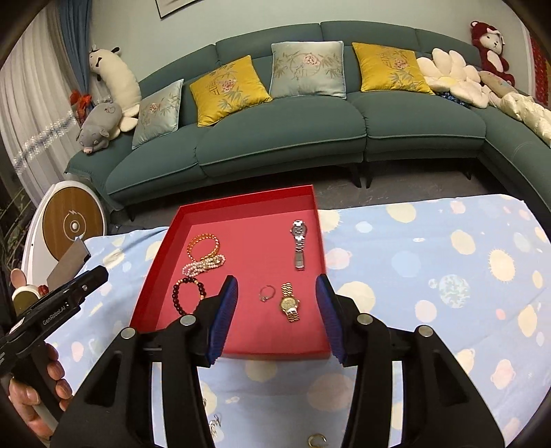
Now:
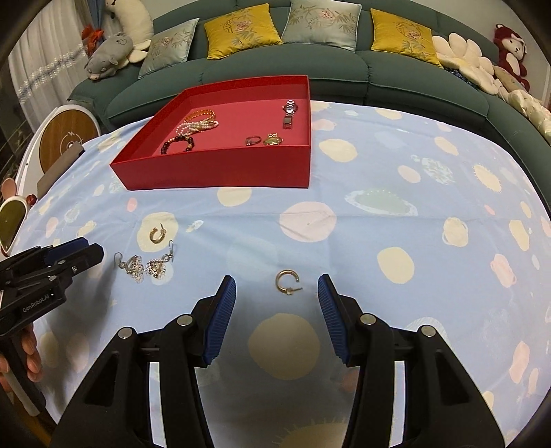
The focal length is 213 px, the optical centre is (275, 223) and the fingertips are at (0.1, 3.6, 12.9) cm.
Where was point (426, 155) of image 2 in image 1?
[443, 272]
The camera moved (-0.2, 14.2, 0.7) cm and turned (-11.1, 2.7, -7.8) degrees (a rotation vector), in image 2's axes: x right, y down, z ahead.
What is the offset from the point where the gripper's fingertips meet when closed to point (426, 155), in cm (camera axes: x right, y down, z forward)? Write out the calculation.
Same point in image 1: (443, 272)
Lens distortion: too large to triangulate
Depth by eye ≈ 22.5 cm
Right of the camera ≈ 20.5 cm
Down from the camera ≈ -9.3 cm
Offset = (right, down, depth) − fingertips = (20.5, -9.3, 22.5) − (0.1, 3.6, 12.9) = (20.4, -12.9, 9.6) cm
Between the fingers? no
